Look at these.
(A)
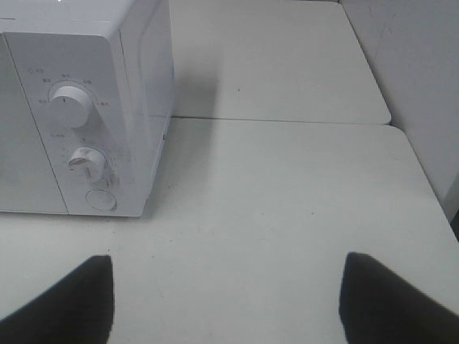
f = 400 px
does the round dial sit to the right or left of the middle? left
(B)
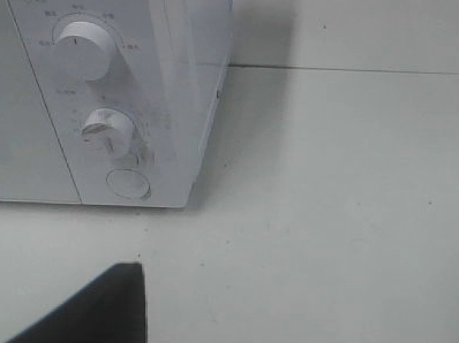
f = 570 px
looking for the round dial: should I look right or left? left
